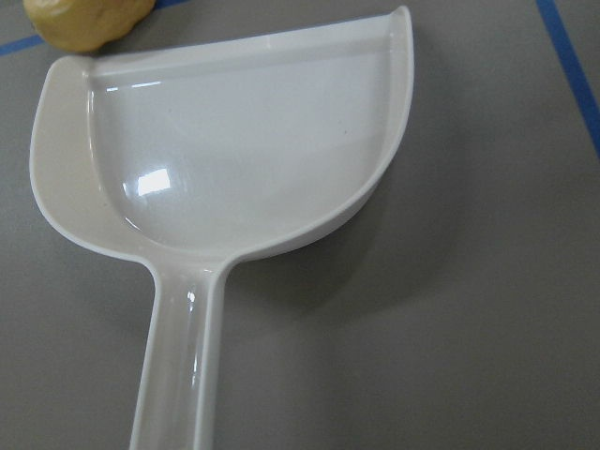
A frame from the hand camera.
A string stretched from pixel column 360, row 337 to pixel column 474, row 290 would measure 0.068 meters.
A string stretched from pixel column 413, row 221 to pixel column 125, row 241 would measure 0.173 meters.
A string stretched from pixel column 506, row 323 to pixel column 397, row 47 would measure 0.176 meters.
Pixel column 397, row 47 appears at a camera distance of 0.272 meters.
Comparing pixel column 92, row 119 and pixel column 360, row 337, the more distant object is pixel column 92, row 119.
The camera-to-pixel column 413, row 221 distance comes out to 0.251 meters.
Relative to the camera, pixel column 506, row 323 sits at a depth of 0.232 meters.
